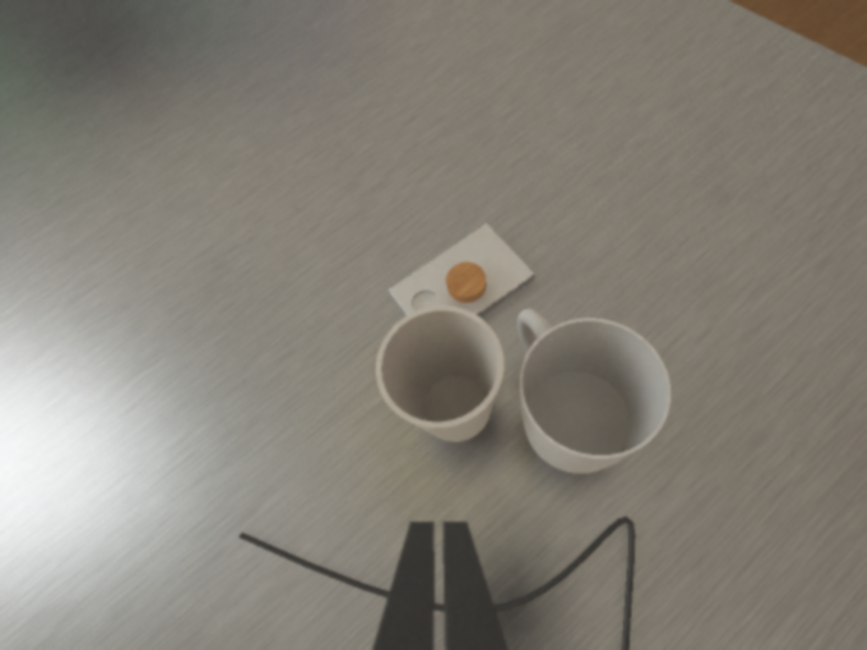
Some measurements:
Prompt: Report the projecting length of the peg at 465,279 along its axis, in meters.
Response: Roughly 0.010 meters

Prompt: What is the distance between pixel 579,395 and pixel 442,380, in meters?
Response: Roughly 0.094 meters

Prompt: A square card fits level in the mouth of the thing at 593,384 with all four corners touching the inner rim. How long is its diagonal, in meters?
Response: Roughly 0.073 meters

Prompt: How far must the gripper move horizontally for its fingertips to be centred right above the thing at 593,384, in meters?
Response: Roughly 0.102 meters

